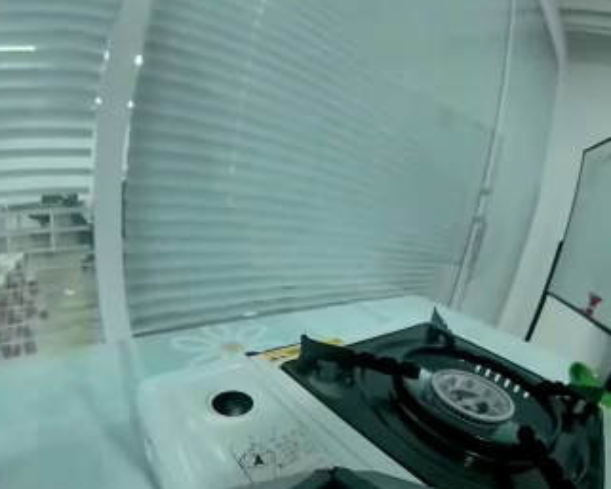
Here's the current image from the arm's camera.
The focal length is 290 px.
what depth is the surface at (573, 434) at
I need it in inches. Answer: About 5.3 inches.
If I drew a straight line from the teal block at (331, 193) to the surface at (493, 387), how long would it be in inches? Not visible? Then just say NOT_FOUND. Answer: NOT_FOUND
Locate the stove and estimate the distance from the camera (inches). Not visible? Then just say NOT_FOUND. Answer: (276, 434), 4.7 inches
